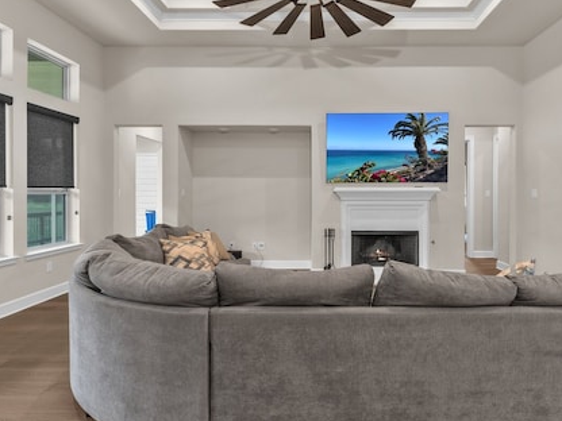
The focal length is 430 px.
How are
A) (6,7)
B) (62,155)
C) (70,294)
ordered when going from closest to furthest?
(70,294) → (6,7) → (62,155)

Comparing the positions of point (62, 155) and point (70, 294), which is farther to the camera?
point (62, 155)

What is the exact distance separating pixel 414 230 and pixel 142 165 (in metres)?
5.03

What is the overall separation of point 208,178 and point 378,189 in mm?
2596

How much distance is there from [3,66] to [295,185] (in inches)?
148

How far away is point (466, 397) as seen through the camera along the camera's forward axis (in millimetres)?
1806

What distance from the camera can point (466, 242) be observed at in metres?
7.83

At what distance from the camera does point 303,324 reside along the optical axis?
1.84 metres

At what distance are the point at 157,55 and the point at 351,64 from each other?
8.86 ft

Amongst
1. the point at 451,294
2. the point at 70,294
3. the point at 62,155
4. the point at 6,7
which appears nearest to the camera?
the point at 451,294

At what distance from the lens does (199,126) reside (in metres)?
6.15

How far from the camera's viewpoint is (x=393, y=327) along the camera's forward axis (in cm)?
182

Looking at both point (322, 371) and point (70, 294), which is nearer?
point (322, 371)

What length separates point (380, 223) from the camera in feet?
19.3

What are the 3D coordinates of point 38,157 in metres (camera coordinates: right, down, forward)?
(-2.61, -0.59, 4.93)

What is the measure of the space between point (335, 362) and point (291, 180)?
16.0 feet

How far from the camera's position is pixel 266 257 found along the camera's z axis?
21.8ft

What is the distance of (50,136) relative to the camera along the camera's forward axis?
512cm

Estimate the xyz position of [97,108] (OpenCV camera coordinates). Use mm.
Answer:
(-2471, -1396, 6088)

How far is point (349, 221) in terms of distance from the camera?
5.92 m

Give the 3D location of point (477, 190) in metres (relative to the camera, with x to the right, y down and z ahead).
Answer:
(3.56, -0.35, 7.49)

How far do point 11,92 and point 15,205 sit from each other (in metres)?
1.12

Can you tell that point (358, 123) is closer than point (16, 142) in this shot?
No
